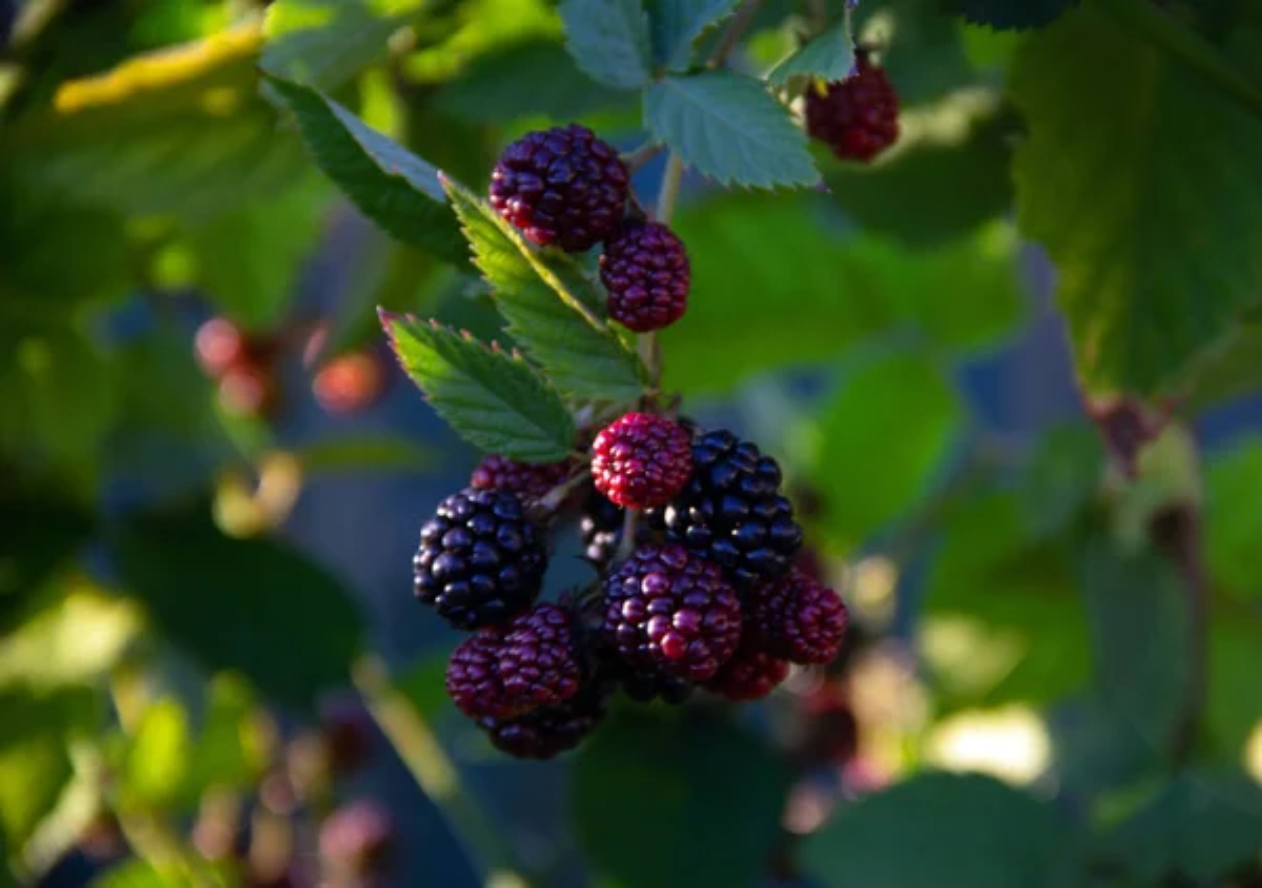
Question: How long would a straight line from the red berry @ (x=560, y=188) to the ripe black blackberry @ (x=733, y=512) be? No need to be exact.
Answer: around 48 millimeters

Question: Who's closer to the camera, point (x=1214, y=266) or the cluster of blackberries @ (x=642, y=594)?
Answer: the cluster of blackberries @ (x=642, y=594)

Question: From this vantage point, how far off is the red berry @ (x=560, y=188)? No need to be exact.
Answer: around 287 millimeters

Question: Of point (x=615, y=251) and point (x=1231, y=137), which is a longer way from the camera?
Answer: point (x=1231, y=137)

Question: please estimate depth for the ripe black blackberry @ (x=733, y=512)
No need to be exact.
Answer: around 288 millimeters

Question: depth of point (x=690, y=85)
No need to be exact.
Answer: around 298 millimeters

